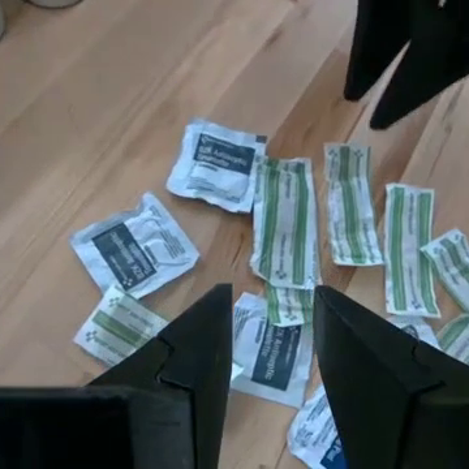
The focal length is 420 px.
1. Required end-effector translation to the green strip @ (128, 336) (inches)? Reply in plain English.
To get to the green strip @ (128, 336): 2.6 in to the left, 2.6 in down and 3.5 in forward.
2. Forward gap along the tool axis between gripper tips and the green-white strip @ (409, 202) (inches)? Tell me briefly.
6.8 in forward.
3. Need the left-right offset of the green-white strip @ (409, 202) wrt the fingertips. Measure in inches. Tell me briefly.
Should be 4.1 in to the right.
